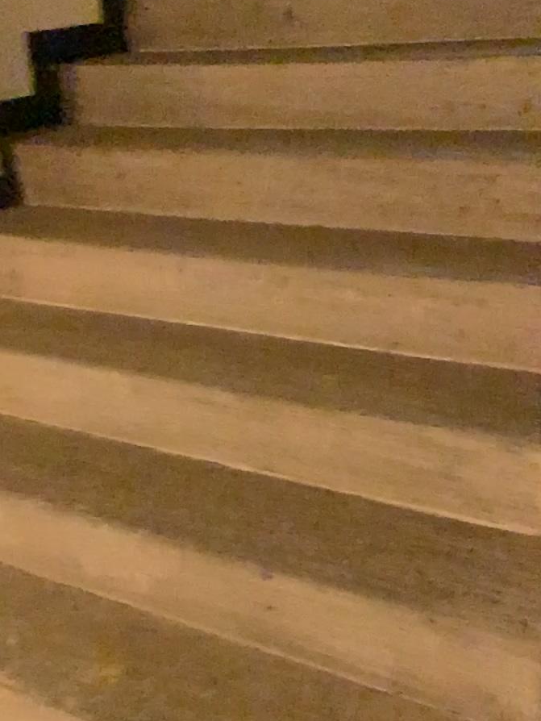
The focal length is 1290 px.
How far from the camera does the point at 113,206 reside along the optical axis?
10.5 feet

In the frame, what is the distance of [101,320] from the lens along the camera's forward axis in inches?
113

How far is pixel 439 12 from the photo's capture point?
10.5 ft

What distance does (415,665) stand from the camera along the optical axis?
1871mm

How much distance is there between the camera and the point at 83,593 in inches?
91.2

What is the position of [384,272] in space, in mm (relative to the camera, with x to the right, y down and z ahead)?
(234, -179, 2636)

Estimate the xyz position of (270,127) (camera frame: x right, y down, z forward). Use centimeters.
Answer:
(0, -57, 320)

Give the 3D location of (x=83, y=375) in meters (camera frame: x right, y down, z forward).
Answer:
(-0.39, 0.03, 2.65)

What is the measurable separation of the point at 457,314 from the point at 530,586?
620mm

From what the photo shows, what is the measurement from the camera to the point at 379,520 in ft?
7.01

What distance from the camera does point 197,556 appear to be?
7.00 feet

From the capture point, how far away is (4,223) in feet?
11.0

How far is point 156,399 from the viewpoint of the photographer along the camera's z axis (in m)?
2.51
